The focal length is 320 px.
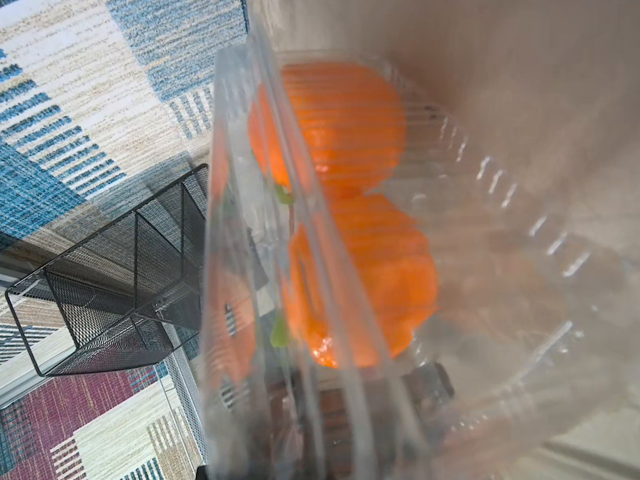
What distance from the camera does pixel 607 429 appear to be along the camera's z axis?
139 mm

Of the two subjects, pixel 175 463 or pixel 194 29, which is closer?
pixel 194 29

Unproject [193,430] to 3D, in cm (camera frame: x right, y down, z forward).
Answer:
(-30.0, 41.8, 70.4)

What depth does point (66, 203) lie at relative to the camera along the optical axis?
1.221 ft

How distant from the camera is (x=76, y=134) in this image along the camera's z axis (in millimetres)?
311

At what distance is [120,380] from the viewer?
2.371ft

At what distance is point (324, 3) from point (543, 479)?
0.290m

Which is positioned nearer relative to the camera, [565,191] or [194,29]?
[565,191]

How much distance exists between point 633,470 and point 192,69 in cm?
41.3

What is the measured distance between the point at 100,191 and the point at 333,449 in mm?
443

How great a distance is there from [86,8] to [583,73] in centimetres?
31.5

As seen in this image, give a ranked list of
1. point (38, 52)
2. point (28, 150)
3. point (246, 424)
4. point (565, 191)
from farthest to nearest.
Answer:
point (28, 150), point (38, 52), point (246, 424), point (565, 191)

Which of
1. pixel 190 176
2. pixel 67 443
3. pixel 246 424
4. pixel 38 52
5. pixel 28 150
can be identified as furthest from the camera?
pixel 67 443

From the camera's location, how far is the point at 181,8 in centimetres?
27.6

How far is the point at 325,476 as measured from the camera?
12.1 cm

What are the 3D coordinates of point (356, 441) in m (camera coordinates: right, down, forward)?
(0.012, 0.066, 0.110)

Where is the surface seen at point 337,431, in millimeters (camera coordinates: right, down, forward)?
(7, 72, 126)

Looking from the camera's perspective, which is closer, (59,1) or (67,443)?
(59,1)

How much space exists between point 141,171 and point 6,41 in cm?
19.4

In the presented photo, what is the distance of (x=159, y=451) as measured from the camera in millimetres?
687

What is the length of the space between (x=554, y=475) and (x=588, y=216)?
169 millimetres

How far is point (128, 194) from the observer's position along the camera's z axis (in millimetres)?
427

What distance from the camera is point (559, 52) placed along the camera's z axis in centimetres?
9.1
